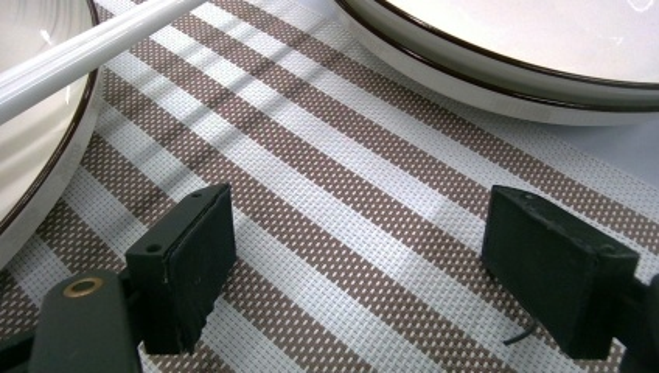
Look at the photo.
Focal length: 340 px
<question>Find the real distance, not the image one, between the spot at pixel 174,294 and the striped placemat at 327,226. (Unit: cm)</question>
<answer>~5.5 centimetres</answer>
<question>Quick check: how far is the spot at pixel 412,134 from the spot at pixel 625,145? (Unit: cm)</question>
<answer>~7.8 centimetres</answer>
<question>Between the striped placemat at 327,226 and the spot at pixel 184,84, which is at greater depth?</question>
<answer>the spot at pixel 184,84</answer>
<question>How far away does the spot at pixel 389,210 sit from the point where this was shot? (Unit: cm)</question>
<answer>~10.8 centimetres</answer>
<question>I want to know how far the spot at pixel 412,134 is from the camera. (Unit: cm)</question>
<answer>~12.3 centimetres</answer>
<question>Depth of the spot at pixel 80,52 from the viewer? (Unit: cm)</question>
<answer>~8.0 centimetres</answer>
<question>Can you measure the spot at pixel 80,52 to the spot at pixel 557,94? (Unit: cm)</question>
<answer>~12.0 centimetres</answer>
